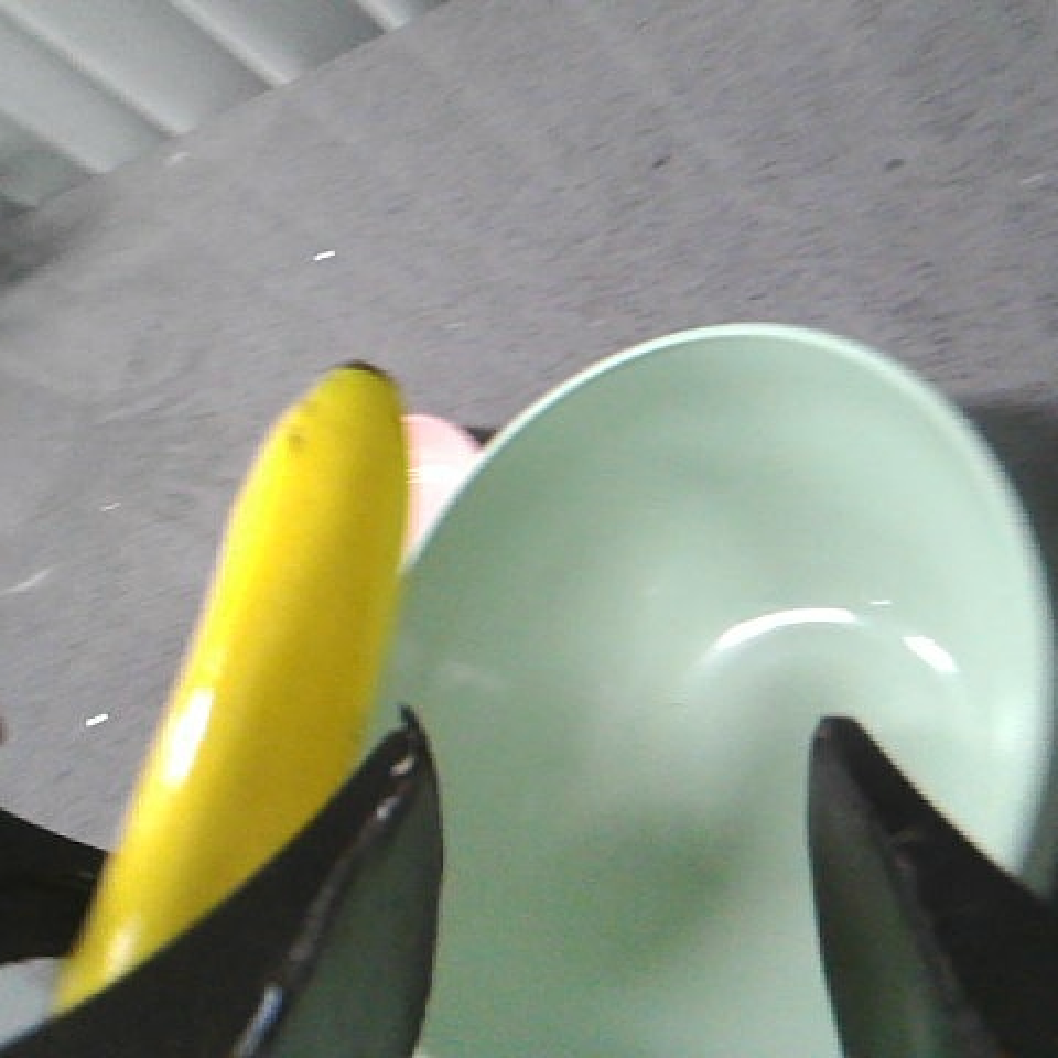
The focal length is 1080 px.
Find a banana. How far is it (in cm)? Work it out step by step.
Pixel: (263, 726)
Opposite edges: (180, 675), (362, 742)
Apparent size = sqrt((362 - 180)**2 + (742 - 675)**2) = 194 px
True size ~ 3.4 cm
Distance = focal length * true size / apparent size = 1080 * 3.4 / 194 = 18.9 cm
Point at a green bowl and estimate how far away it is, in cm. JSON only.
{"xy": [743, 534], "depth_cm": 33.2}
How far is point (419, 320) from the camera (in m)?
0.578
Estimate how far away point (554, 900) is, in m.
0.304
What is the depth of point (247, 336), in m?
0.709
